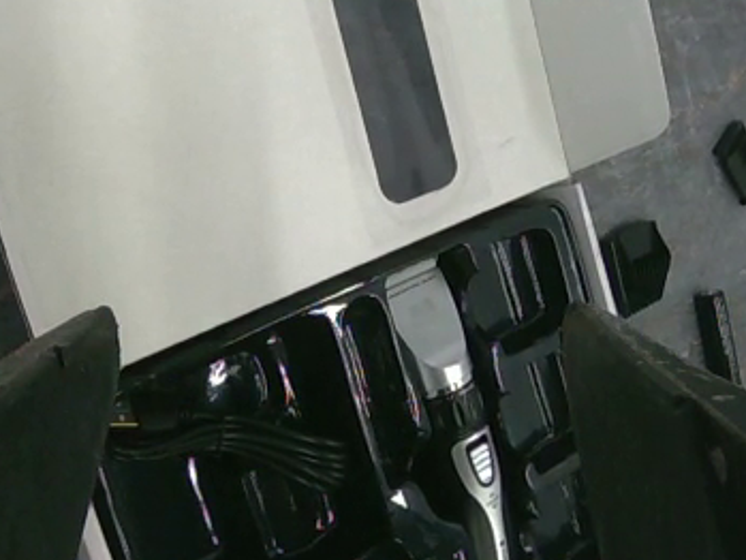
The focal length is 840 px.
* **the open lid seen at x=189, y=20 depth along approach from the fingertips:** 6.2 in.
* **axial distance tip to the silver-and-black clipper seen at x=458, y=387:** 3.9 in.
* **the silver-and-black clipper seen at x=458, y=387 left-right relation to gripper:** Right.
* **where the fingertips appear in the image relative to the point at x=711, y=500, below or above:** Above.
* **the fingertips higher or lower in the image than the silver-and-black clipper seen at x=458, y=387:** Higher.
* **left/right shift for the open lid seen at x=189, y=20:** 2.1 in to the left.
